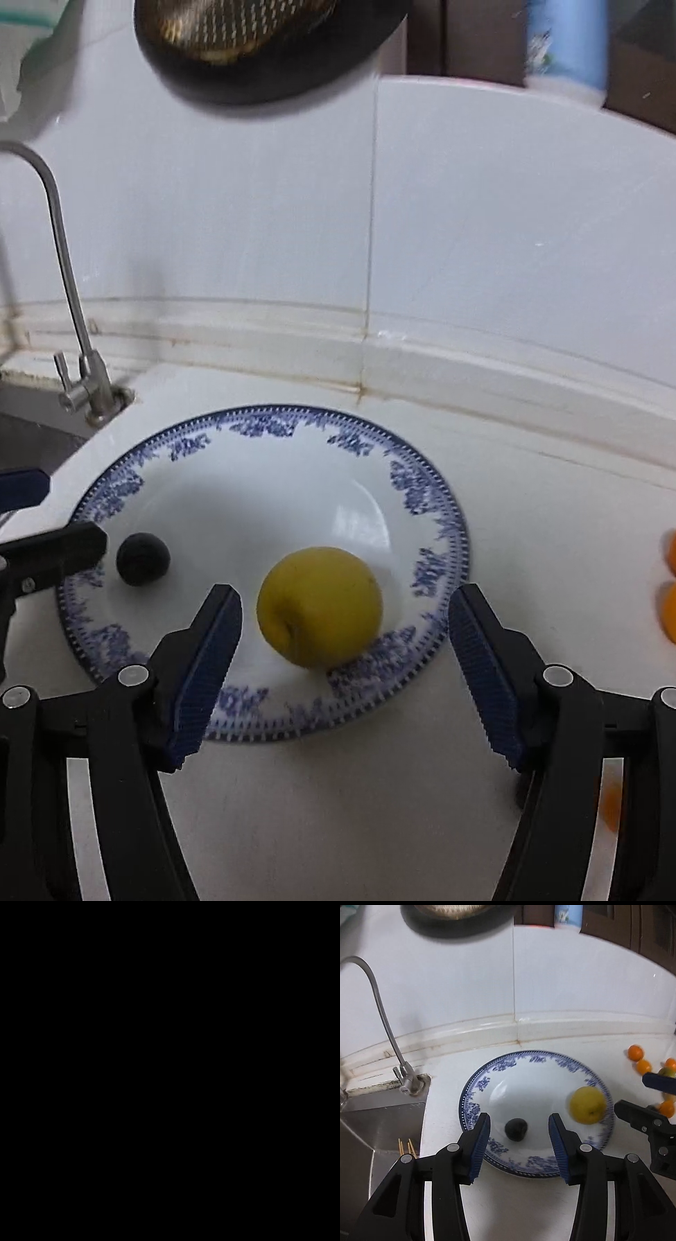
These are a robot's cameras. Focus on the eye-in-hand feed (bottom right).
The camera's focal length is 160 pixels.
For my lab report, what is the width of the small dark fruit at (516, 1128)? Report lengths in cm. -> 2.5 cm
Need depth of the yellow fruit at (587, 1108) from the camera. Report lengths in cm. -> 17.7 cm
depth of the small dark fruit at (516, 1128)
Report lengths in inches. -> 7.0 in
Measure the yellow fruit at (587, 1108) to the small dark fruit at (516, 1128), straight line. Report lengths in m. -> 0.086 m
